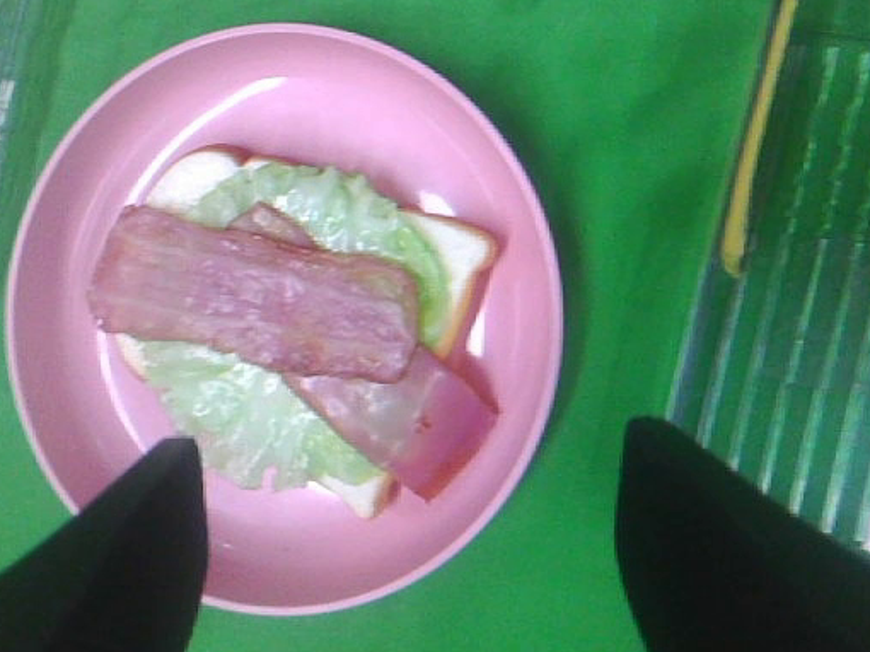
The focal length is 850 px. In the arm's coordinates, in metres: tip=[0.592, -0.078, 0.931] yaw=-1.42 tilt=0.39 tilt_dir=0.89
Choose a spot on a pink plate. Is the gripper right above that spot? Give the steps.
Pink plate: pixel (316, 94)
Spot straight below the gripper: (526, 317)
Gap right in the image ≈ -0.084 m
Gap up in the image ≈ 0.081 m
Image right, in the arm's axes = (cos(yaw), sin(yaw)) = (cos(-1.42), sin(-1.42)) = (0.150, -0.989)
Image up, in the arm's axes = (-sin(yaw), cos(yaw)) = (0.989, 0.150)
Move = gap right · image right + gap up · image up = -0.084 · (0.150, -0.989) + 0.081 · (0.989, 0.150) = (0.068, 0.095) m
New position = tip + move = (0.592, -0.078) + (0.068, 0.095) = (0.660, 0.017) m
Length of the move = √(0.068² + 0.095²) = 0.117 m
Lined up (within 0.02 m)? 0.117 ≥ 0.02, so no
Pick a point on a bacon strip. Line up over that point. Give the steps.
Bacon strip: pixel (304, 311)
Spot straight below the gripper: (526, 317)
Gap right in the image ≈ -0.077 m
Gap up in the image ≈ 0.002 m
Image right, in the arm's axes = (cos(yaw), sin(yaw)) = (cos(-1.42), sin(-1.42)) = (0.150, -0.989)
Image up, in the arm's axes = (-sin(yaw), cos(yaw)) = (0.989, 0.150)
Move = gap right · image right + gap up · image up = -0.077 · (0.150, -0.989) + 0.002 · (0.989, 0.150) = (-0.010, 0.076) m
New position = tip + move = (0.592, -0.078) + (-0.010, 0.076) = (0.582, -0.002) m
Length of the move = √((-0.010)² + 0.076²) = 0.077 m
Lined up before moving (within 0.02 m)? 0.077 ≥ 0.02, so no
